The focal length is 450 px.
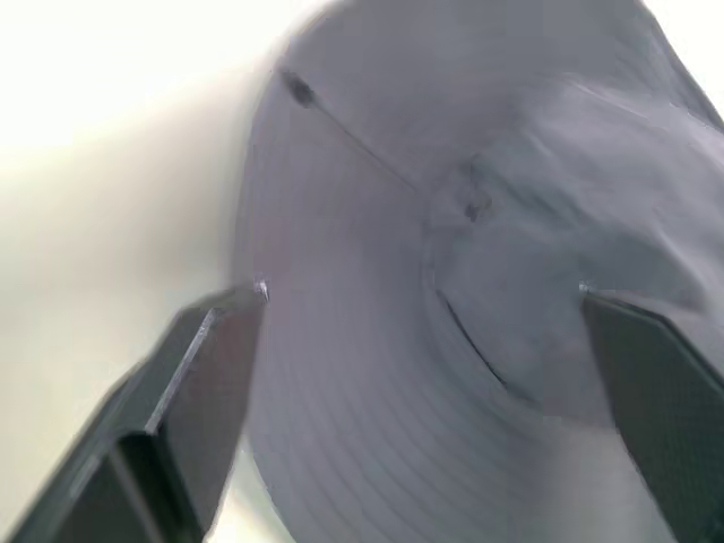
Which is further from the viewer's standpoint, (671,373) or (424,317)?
(424,317)

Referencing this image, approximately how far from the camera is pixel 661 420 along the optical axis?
0.074 m

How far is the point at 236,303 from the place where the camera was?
82 mm

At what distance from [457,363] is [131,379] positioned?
13.1 cm

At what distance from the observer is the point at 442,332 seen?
0.575 feet

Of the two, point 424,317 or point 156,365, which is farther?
point 424,317

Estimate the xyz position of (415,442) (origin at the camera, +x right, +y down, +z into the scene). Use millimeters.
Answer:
(20, 59, 153)

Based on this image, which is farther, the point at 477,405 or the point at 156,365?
the point at 477,405

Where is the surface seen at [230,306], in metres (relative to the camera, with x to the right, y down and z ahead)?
(-0.022, 0.006, 0.079)

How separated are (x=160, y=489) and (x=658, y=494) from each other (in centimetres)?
8.0

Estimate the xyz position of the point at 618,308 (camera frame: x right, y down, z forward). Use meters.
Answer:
(0.051, 0.007, 0.087)

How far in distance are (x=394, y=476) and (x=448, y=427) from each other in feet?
0.089

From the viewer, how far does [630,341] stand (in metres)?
0.083

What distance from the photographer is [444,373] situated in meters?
0.169

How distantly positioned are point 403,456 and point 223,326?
98 millimetres

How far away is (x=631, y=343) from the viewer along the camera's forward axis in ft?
0.271

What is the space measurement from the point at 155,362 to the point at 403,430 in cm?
10.7

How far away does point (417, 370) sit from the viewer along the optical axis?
16.6cm

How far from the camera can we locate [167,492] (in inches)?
2.46

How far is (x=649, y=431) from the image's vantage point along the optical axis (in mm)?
77

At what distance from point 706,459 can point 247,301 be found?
0.079 meters
